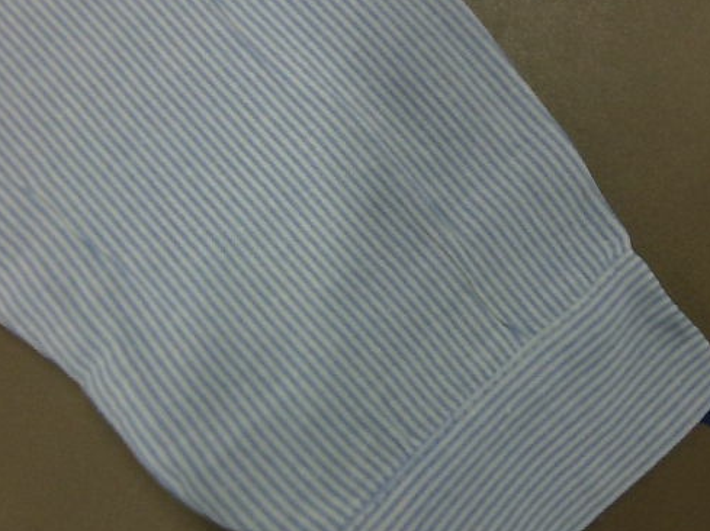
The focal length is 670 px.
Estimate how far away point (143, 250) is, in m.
0.167
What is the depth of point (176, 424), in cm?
16.1
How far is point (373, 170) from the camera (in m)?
0.173
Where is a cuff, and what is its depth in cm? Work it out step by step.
Location: (604, 390)
Edge pixels: (474, 396), (595, 516)
Size in the image = sqrt((595 - 474)**2 + (516 - 396)**2) = 170 px
Actual size ~ 4.2 cm
Distance = focal length * actual size / size in the image = 670 * 4.2 / 170 = 16.6 cm
